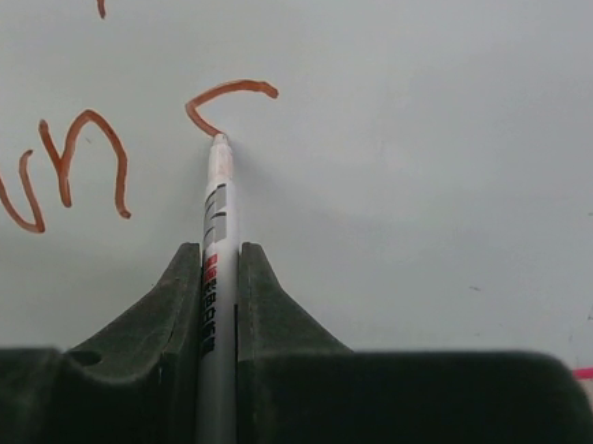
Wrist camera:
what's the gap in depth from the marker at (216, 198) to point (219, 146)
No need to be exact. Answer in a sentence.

It's 3 cm farther away.

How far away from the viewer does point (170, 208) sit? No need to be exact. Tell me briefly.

About 20 cm.

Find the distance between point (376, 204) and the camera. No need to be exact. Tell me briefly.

21 cm or so.

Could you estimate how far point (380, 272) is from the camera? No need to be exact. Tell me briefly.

Looks like 22 cm.

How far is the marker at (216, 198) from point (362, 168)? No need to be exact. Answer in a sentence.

My estimate is 7 cm.

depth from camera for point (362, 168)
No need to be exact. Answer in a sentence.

The camera is 20 cm from point (362, 168).

